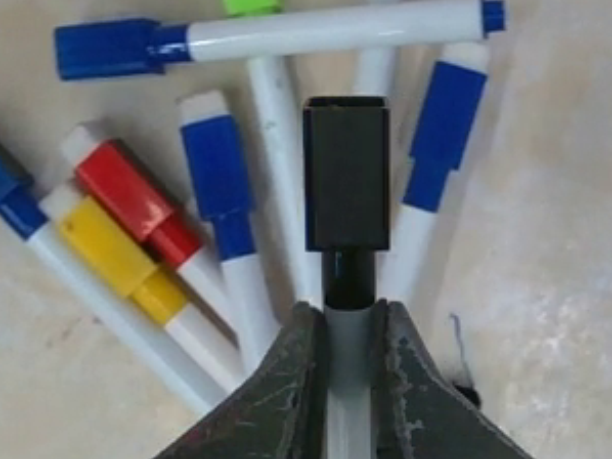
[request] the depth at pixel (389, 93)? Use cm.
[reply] Pixel (389, 93) sits about 21.6 cm away.
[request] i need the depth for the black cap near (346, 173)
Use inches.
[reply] That's 5.2 in.
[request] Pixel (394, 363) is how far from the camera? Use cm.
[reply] It's 11.2 cm away.
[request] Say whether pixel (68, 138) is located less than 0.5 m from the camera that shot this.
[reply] yes
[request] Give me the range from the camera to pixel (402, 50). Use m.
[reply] About 0.215 m.
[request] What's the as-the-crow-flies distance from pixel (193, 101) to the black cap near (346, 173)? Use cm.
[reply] Estimated: 8.6 cm.
